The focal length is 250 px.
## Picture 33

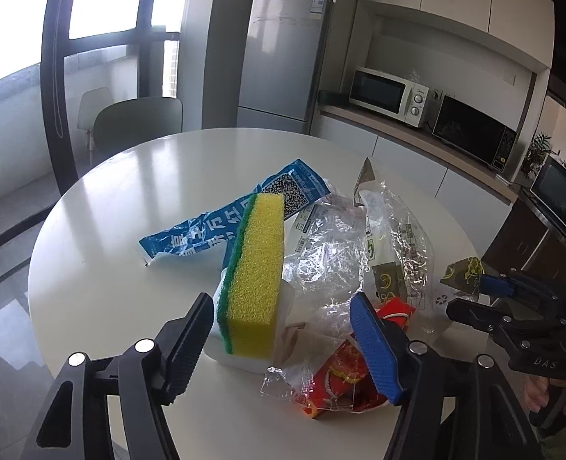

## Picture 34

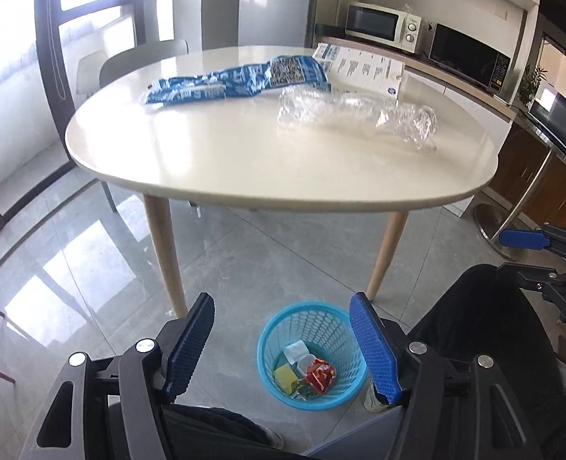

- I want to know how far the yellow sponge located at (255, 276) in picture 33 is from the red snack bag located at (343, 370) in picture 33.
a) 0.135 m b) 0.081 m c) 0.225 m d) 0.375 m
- b
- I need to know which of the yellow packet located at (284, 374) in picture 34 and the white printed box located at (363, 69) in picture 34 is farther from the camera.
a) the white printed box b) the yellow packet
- b
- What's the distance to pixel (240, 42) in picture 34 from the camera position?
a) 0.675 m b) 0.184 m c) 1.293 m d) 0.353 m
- c
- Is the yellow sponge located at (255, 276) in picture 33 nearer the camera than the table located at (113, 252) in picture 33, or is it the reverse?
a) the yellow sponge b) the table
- a
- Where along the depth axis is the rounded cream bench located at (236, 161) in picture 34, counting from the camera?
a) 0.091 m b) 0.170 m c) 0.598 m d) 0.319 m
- b
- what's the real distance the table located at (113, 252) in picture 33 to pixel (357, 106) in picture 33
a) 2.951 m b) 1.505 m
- b
